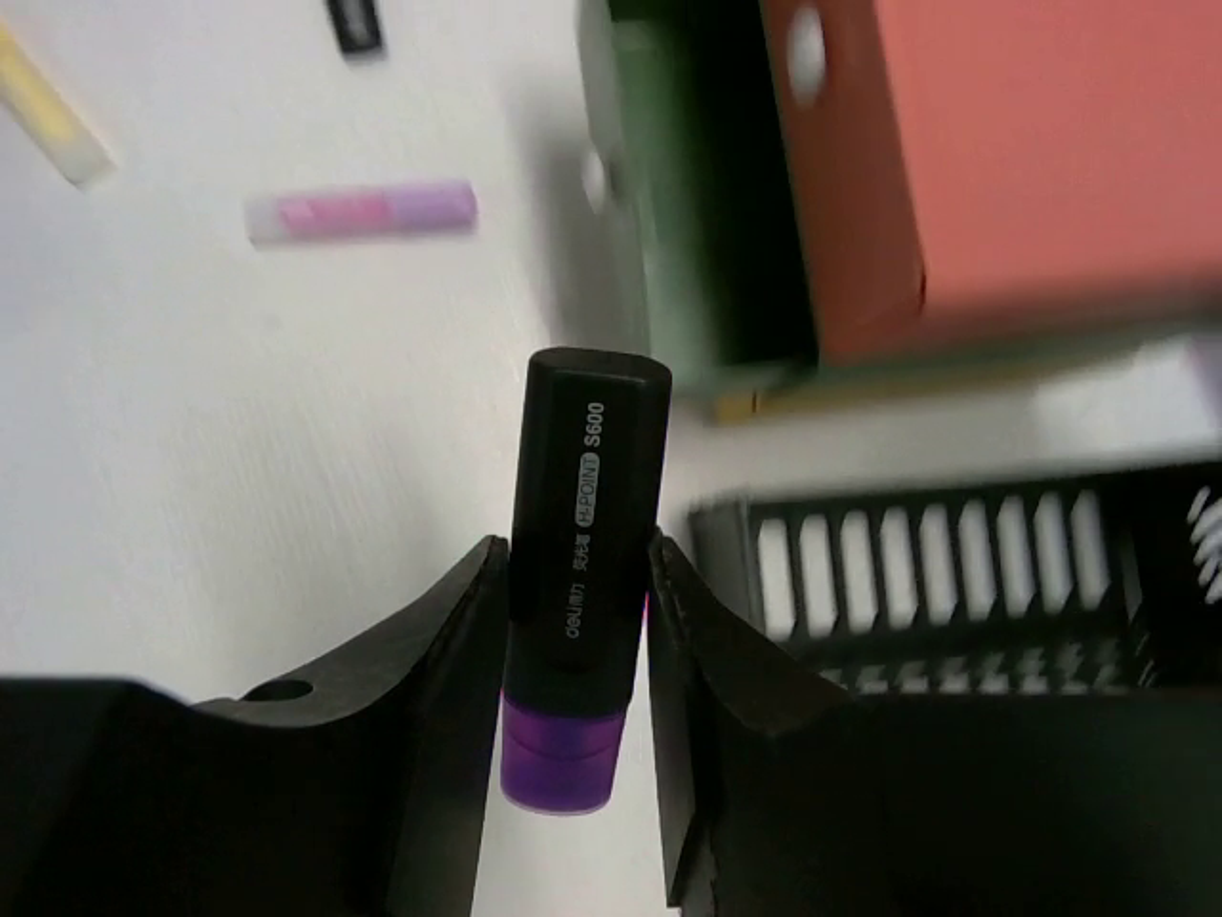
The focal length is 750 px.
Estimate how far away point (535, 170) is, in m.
0.42
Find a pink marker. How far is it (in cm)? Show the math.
Location: (443, 205)
Opposite edges: (247, 221), (475, 204)
Size in the image = √((475 - 247)² + (221 - 204)²) = 229 px
True size ≈ 12.1 cm
Distance from the camera = focal length × true size / size in the image = 750 × 12.1 / 229 = 39.6 cm
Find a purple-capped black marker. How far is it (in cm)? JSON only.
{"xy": [596, 415], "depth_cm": 12.6}
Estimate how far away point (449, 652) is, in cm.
8.9
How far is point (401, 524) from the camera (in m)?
0.39
